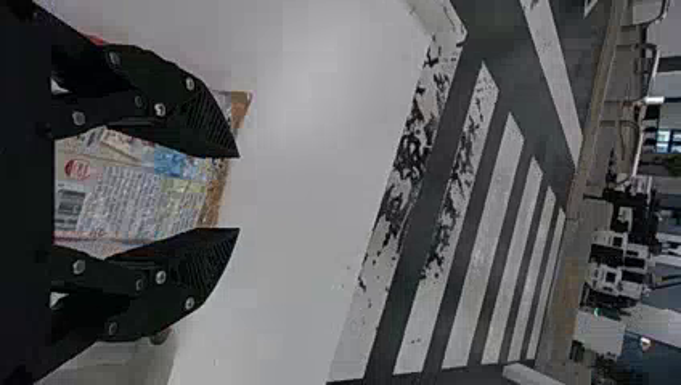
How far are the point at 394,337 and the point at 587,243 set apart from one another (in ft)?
20.07

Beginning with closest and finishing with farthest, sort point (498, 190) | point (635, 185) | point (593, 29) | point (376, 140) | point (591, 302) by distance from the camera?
point (376, 140), point (498, 190), point (593, 29), point (635, 185), point (591, 302)

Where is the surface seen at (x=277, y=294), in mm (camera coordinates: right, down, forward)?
(-90, 136, 456)

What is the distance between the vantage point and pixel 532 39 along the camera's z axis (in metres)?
3.29

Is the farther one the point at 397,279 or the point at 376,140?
the point at 397,279

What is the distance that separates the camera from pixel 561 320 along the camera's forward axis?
5936 mm

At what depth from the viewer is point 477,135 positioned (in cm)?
265.6

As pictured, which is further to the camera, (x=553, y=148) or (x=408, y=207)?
(x=553, y=148)

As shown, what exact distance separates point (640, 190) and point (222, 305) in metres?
9.15

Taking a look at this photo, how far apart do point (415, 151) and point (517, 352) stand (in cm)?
370.4

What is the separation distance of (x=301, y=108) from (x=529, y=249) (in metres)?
4.40

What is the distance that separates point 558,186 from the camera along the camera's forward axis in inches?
191.14

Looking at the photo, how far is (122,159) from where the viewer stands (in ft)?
0.89

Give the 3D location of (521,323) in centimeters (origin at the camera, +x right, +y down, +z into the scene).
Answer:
(218.7, 165.5, 432.5)

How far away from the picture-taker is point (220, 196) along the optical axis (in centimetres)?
35.7

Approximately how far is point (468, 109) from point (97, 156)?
252.0 cm

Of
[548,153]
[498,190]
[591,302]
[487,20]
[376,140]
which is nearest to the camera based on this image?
[376,140]

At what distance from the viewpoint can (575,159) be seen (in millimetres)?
5475

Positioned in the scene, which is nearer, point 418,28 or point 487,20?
point 418,28

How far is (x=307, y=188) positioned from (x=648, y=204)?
29.606ft

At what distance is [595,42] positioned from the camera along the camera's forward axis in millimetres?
5423

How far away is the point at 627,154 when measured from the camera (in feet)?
27.05

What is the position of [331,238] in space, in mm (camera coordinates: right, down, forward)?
(-21, 70, 518)
